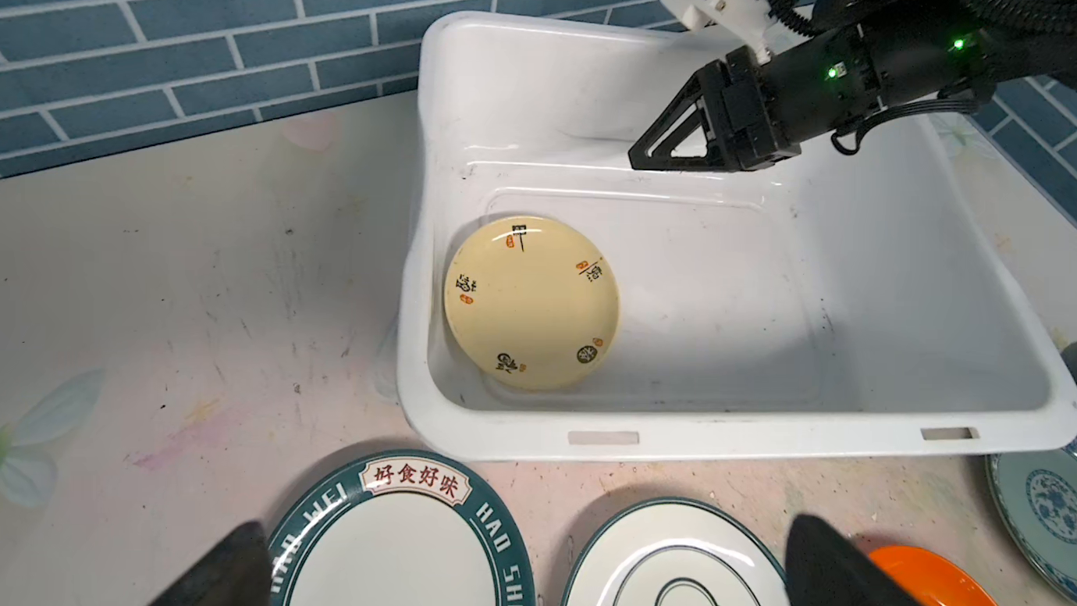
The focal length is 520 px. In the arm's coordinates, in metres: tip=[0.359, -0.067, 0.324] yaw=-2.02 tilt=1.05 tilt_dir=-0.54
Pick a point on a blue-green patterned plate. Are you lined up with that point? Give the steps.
Blue-green patterned plate: at (396, 547)
Going straight down, the gripper lands at: (448, 592)
Gap right in the image ≈ -0.036 m
Gap up in the image ≈ 0.025 m
Image right, in the arm's axes = (cos(yaw), sin(yaw)) = (cos(-2.02), sin(-2.02)) = (-0.434, -0.901)
Image up, in the arm's axes = (-sin(yaw), cos(yaw)) = (0.901, -0.434)
Move = gap right × image right + gap up × image up = -0.036 × (-0.434, -0.901) + 0.025 × (0.901, -0.434) = (0.038, 0.022) m
New position = tip + move = (0.359, -0.067) + (0.038, 0.022) = (0.397, -0.045) m
Length of the move = √(0.038² + 0.022²) = 0.044 m
Lined up (within 0.02 m)? 0.044 ≥ 0.02, so no
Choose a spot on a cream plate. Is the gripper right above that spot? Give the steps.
Cream plate: at (531, 286)
Going straight down, the gripper lands at: (448, 592)
Gap right in the image ≈ 0.057 m
Gap up in the image ≈ 0.212 m
Image right, in the arm's axes = (cos(yaw), sin(yaw)) = (cos(-2.02), sin(-2.02)) = (-0.434, -0.901)
Image up, in the arm's axes = (-sin(yaw), cos(yaw)) = (0.901, -0.434)
Move = gap right × image right + gap up × image up = 0.057 × (-0.434, -0.901) + 0.212 × (0.901, -0.434) = (0.166, -0.143) m
New position = tip + move = (0.359, -0.067) + (0.166, -0.143) = (0.525, -0.210) m
Length of the move = √(0.166² + (-0.143)²) = 0.219 m
Lined up (within 0.02 m)? 0.219 ≥ 0.02, so no
